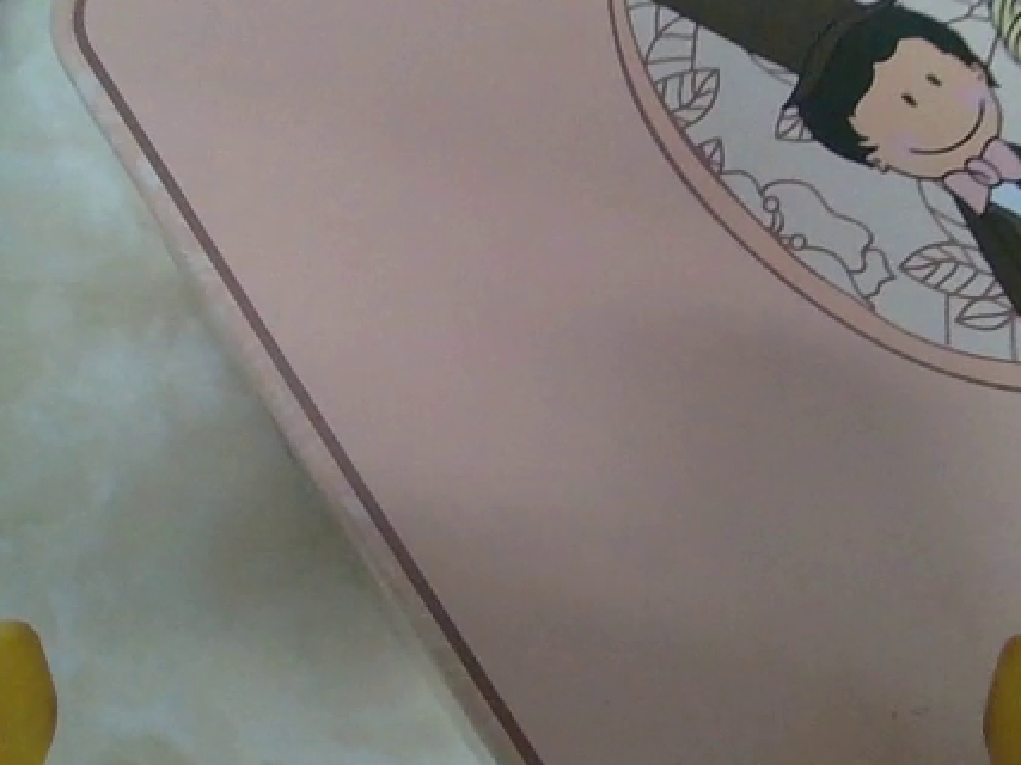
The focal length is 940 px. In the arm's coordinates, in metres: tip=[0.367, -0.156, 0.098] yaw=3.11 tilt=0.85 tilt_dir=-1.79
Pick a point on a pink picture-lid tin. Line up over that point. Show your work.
Pink picture-lid tin: pixel (481, 424)
Spot straight below the gripper: (526, 677)
Gap right in the image ~ -0.005 m
Gap up in the image ~ 0.027 m
Image right, in the arm's axes = (cos(yaw), sin(yaw)) = (cos(3.11), sin(3.11)) = (-1.000, 0.032)
Image up, in the arm's axes = (-sin(yaw), cos(yaw)) = (-0.032, -1.000)
Move = gap right * image right + gap up * image up = -0.005 * (-1.000, 0.032) + 0.027 * (-0.032, -1.000) = (0.004, -0.027) m
Goal = tip + move = (0.367, -0.156) + (0.004, -0.027) = (0.371, -0.183) m
Length of the move = sqrt(0.004**2 + (-0.027)**2) = 0.027 m
Already lined up (within 0.02 m)? 0.027 >= 0.02, so no
